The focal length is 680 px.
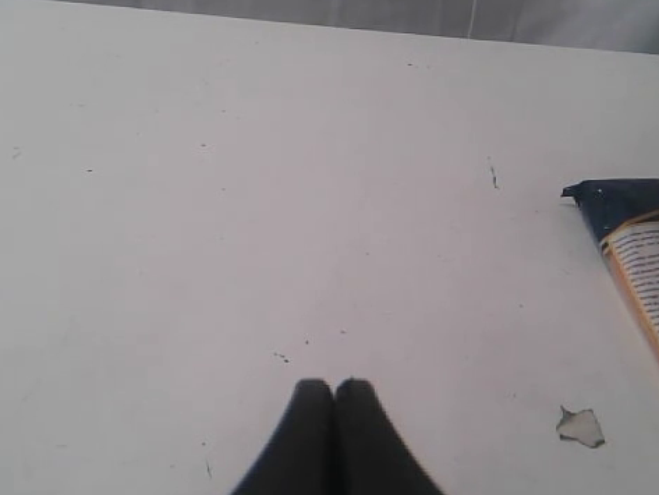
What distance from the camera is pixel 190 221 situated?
0.41 meters

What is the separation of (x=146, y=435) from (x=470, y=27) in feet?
2.04

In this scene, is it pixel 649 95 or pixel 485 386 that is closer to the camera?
pixel 485 386

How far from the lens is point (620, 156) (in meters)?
0.49

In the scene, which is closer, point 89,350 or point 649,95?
point 89,350

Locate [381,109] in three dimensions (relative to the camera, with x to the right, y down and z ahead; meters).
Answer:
(0.040, -0.108, 0.535)

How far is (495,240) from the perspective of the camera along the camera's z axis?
0.41 m

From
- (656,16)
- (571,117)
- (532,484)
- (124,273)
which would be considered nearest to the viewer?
(532,484)

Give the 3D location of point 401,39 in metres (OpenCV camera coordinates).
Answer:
(0.068, -0.195, 0.647)

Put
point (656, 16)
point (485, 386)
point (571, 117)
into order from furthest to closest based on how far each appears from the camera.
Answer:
point (656, 16) > point (571, 117) > point (485, 386)

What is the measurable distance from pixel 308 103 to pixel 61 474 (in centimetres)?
34.6

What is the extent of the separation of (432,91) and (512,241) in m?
0.20

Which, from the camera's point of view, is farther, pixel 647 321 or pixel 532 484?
pixel 647 321

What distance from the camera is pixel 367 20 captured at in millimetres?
776

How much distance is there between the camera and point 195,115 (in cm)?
51.3

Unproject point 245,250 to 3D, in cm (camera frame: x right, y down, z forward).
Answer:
(-4.8, 0.2, 39.1)

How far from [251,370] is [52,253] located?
0.465 feet

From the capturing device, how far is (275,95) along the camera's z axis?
1.791ft

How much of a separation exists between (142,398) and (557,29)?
0.64 metres

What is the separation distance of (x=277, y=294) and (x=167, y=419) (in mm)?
93

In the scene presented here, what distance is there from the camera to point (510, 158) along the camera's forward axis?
0.49 m

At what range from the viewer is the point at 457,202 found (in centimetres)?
43.9

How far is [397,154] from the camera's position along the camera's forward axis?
484 mm
